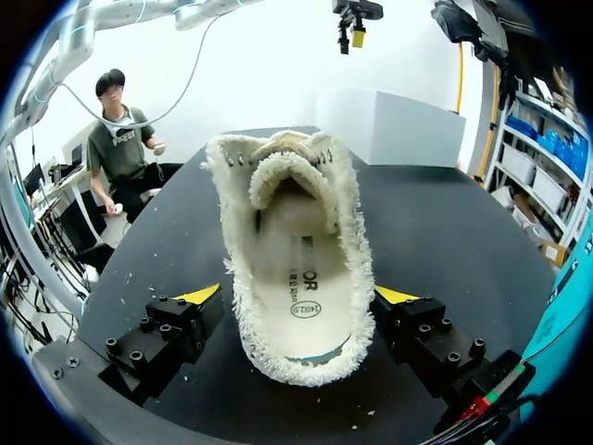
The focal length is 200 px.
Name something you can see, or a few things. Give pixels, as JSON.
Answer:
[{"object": "tongue", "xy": [288, 177]}, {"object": "pale insole", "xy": [301, 297]}]

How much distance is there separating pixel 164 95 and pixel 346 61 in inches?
52.74

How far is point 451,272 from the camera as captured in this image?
14.3cm

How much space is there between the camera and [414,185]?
28.1 cm

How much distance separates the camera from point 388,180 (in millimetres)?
291

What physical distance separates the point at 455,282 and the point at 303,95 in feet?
4.728

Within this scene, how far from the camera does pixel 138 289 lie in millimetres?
127

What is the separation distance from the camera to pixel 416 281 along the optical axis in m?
0.141

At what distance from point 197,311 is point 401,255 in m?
0.170

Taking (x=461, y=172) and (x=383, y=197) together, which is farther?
(x=461, y=172)

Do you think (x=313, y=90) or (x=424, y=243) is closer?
(x=424, y=243)

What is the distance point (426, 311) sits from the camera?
0.200 ft

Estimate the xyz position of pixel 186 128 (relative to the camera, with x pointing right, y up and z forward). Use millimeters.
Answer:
(-837, 690, 1178)

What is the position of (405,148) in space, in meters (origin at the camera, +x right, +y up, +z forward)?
(0.212, 0.143, 0.330)

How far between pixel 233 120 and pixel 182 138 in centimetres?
42.4

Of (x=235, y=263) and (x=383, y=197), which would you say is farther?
(x=383, y=197)

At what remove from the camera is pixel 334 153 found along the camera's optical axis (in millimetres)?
117

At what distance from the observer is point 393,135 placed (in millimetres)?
311
